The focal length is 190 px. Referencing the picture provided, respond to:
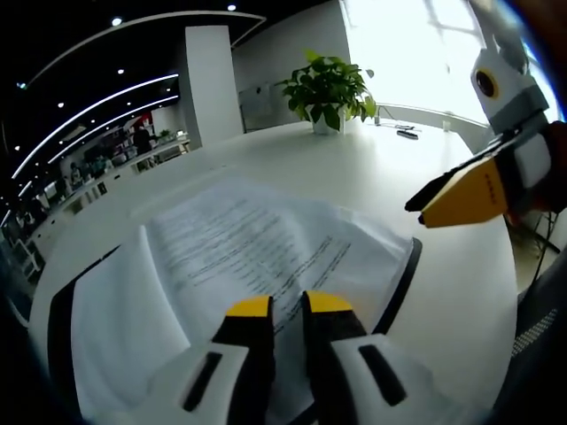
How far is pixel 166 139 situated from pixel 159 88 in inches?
108.55

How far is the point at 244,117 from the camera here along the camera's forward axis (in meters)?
3.28

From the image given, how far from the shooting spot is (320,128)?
669 mm

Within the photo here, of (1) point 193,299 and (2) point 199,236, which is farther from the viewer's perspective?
(2) point 199,236

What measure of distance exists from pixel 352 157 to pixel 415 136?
0.45 metres

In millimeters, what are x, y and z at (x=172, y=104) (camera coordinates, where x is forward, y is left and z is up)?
(4741, 3897, 3721)

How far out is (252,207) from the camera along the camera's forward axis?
0.24m

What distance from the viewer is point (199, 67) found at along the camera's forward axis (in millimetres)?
1867

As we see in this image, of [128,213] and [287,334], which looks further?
[128,213]

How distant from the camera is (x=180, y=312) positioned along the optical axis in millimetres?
111

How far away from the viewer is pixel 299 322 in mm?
101

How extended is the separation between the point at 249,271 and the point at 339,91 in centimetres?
59.3

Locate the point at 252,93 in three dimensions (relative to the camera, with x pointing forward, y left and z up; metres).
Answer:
(2.862, 0.595, 2.158)

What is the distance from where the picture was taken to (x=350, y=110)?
646 mm

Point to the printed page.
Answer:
(248, 239)

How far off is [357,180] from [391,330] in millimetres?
243

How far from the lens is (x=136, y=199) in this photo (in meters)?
0.39

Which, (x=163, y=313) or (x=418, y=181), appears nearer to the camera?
(x=163, y=313)
